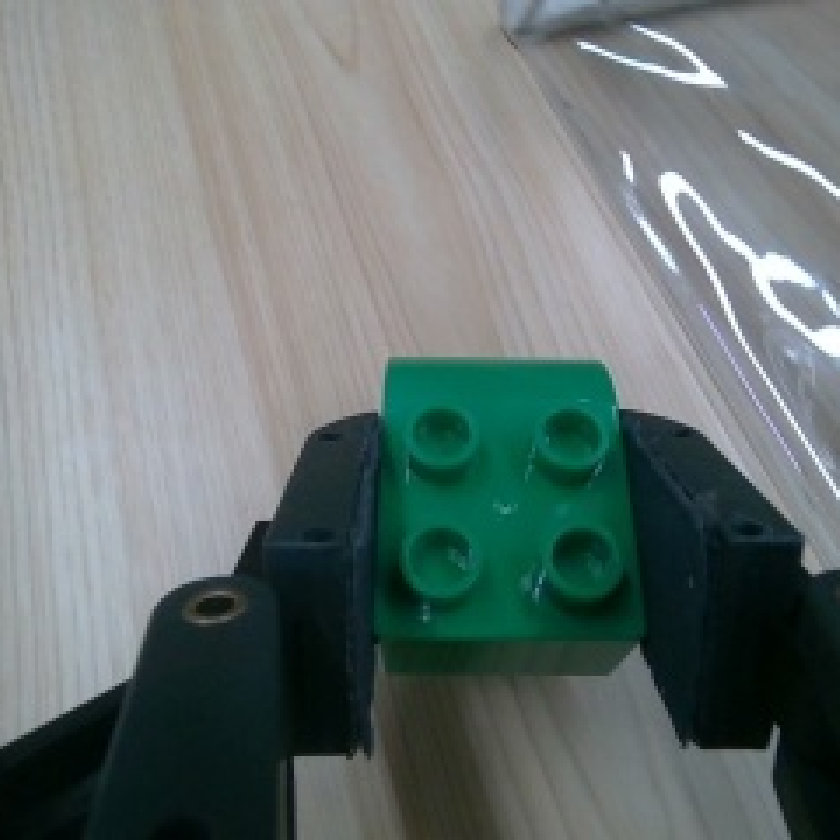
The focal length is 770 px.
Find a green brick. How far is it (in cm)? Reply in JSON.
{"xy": [505, 558], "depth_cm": 8.6}
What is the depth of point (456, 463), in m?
0.088
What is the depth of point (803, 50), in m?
0.202
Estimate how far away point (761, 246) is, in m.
0.167
